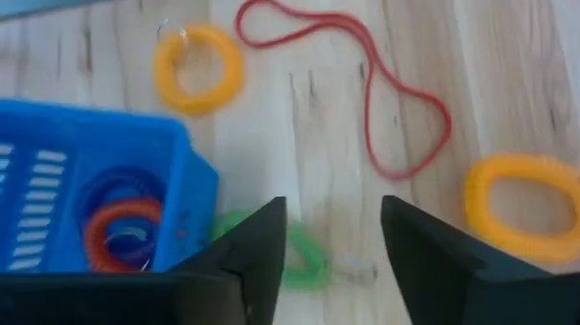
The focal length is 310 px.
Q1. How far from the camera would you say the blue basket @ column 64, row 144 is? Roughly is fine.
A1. 16 centimetres

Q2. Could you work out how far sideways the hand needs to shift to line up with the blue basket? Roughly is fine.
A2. 14 centimetres to the left

